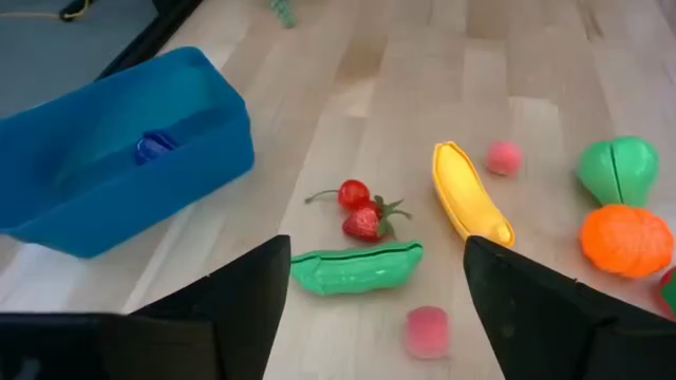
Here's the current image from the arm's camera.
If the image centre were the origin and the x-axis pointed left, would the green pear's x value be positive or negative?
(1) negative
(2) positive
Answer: (1) negative
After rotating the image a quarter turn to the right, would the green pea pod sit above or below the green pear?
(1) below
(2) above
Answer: (2) above
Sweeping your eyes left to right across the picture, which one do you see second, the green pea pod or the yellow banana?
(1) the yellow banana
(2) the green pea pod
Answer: (1) the yellow banana
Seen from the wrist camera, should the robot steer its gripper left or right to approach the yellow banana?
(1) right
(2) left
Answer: (1) right
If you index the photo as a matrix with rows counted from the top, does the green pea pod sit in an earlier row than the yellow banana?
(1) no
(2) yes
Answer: (1) no
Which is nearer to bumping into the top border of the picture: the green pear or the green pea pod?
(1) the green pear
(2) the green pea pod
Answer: (1) the green pear
